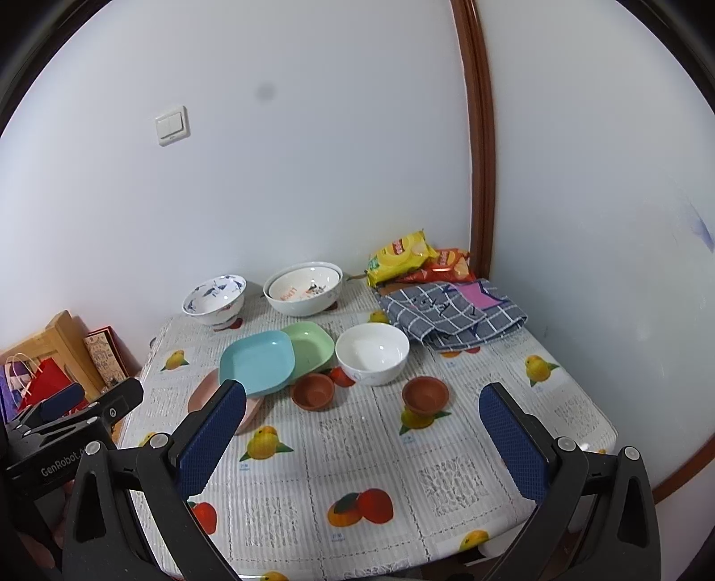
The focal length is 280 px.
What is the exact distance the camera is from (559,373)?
16.00 inches

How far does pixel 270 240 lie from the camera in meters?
0.685

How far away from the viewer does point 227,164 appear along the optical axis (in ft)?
1.810

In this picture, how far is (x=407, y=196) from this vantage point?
0.709 m

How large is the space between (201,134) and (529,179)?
2.649 ft

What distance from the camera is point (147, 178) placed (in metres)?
0.495

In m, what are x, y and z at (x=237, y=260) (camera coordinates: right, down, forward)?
(-0.342, -0.120, 0.689)

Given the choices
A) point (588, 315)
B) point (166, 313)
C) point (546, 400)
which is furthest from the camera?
point (166, 313)

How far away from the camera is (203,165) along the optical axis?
53.4 cm

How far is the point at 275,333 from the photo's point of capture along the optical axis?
19.53 inches

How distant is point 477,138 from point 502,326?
51.9 cm

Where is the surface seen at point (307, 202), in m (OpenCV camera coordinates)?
(-0.141, -0.260, 0.658)

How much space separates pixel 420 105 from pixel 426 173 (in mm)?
195

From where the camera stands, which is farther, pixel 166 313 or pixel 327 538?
pixel 166 313

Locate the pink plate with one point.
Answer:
(201, 396)

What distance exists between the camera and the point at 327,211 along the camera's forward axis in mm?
682

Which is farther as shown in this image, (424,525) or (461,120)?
(461,120)

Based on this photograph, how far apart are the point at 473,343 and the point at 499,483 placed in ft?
0.900
